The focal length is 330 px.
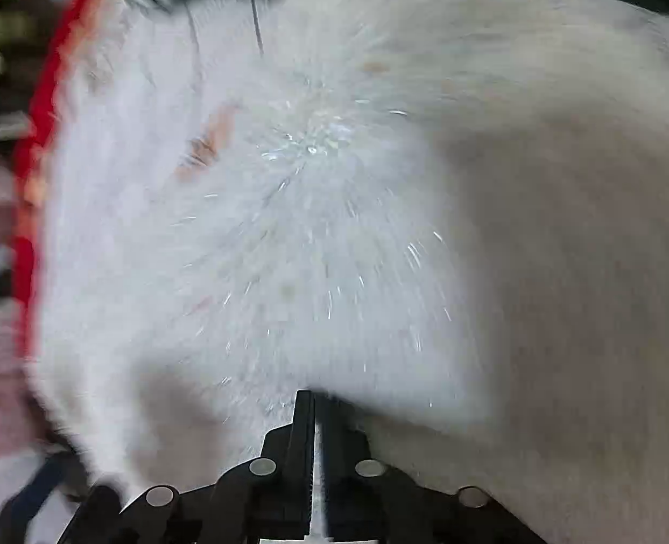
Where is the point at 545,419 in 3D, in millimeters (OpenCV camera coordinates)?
(93, 60, 111)

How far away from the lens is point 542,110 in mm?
106

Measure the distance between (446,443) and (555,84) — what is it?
168 mm

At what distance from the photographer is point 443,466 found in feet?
0.427

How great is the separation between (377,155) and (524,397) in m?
0.124

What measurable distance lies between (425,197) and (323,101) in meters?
0.073

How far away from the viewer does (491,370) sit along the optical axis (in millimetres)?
123

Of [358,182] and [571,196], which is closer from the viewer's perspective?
[571,196]

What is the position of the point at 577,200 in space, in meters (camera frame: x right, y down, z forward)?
(0.098, -0.032, 0.105)

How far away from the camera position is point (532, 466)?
11.2 centimetres

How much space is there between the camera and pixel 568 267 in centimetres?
10.9

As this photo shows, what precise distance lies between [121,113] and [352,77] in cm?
25.0

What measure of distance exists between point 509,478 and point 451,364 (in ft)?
0.215

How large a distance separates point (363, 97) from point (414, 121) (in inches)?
1.14

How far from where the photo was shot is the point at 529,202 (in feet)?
0.377

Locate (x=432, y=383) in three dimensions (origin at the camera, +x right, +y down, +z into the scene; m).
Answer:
(0.044, 0.048, 0.135)

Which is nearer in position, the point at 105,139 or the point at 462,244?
the point at 462,244

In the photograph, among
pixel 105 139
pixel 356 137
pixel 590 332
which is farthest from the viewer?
pixel 105 139

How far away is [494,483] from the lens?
0.118 meters

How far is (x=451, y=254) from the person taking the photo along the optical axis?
0.131 m

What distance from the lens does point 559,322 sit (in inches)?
4.37

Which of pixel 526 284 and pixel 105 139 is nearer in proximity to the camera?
pixel 526 284

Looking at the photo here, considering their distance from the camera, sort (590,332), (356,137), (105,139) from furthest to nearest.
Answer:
(105,139), (356,137), (590,332)
